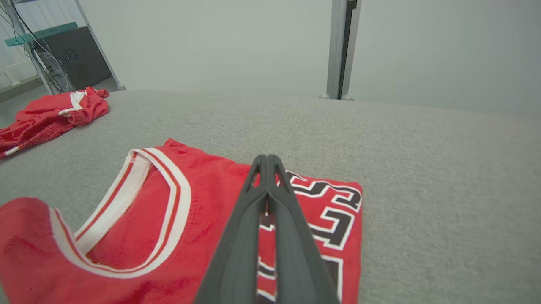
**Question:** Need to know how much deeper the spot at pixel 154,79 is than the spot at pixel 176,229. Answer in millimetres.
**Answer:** by 730 mm

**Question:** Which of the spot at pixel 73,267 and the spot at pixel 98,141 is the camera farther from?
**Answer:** The spot at pixel 98,141, it's more distant.

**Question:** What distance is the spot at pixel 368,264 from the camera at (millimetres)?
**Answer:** Close to 140 mm.

